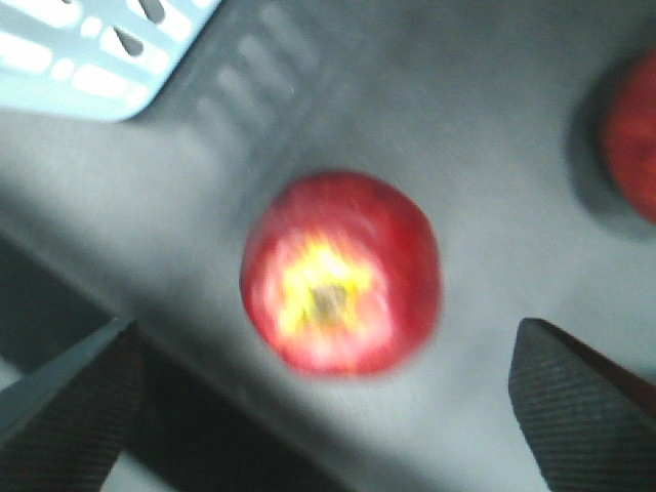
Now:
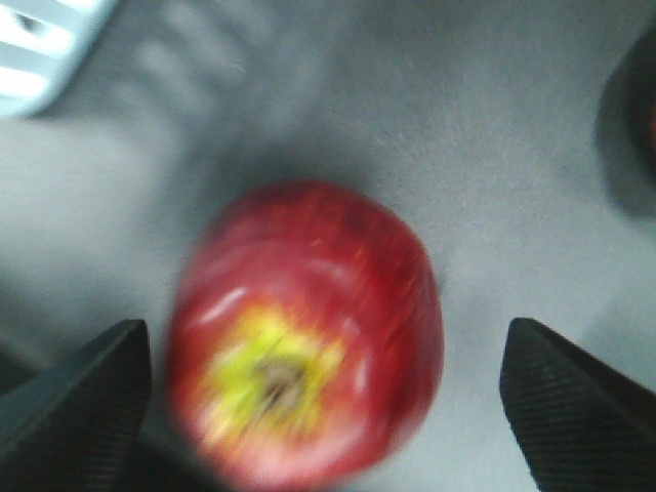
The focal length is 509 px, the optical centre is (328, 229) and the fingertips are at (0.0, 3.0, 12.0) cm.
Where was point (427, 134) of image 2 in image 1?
[435, 144]
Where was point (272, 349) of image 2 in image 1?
[322, 275]
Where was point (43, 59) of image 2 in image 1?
[146, 75]
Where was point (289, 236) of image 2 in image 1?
[335, 201]
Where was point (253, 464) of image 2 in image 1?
[310, 353]
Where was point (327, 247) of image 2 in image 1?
[362, 209]
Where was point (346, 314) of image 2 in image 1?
[375, 250]
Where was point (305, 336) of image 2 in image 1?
[347, 265]
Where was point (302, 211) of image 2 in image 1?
[343, 187]
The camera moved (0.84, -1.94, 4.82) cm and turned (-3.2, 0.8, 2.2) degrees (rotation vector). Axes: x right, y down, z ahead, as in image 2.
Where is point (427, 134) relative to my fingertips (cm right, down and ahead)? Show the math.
Same point in image 1: (435, 144)
Lens distortion: small
With the camera's turn undone = (435, 144) rotated by (3.2, -0.8, -2.2) degrees = (425, 111)
Parallax in y = 111 - 134 = -23 px
Pixels from centre = 111 - 229 = -118 px
Depth = (focal length * move down - pixels from centre * move ahead) / parallax = (509 * (-1.94) - (-118) * 4.82) / (-23) = (-987.46 - (-568.76)) / (-23) = -418.7 / (-23) = 18.2 cm
Right of the camera = (x - centre x) * depth / focal length = (427 - 328) * 18.2 / 509 = 3.5 cm
Down from the camera = (y - centre y) * depth / focal length = (134 - 229) * 18.2 / 509 = -3.4 cm
Offset = (right, down, depth) - fingertips = (3.5, -3.4, 18.2) - (0.0, 3.0, 12.0) = (3.5, -6.4, 6.2) cm
Between the fingers? no
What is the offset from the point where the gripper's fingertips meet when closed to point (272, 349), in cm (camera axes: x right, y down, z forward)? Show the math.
Same point in image 1: (322, 275)
Lens distortion: small
With the camera's turn undone = (322, 275) rotated by (3.2, -0.8, -2.2) degrees = (316, 247)
Parallax in y = 247 - 349 = -102 px
Pixels from centre = 247 - 229 = 18 px
Depth = (focal length * move down - pixels from centre * move ahead) / parallax = (509 * (-1.94) - 18 * 4.82) / (-102) = (-987.46 - 86.76) / (-102) = -1074.22 / (-102) = 10.5 cm
Right of the camera = (x - centre x) * depth / focal length = (272 - 328) * 10.5 / 509 = -1.2 cm
Down from the camera = (y - centre y) * depth / focal length = (349 - 229) * 10.5 / 509 = 2.5 cm
Offset = (right, down, depth) - fingertips = (-1.2, 2.5, 10.5) - (0.0, 3.0, 12.0) = (-1.2, -0.5, -1.5) cm
Between the fingers? maybe
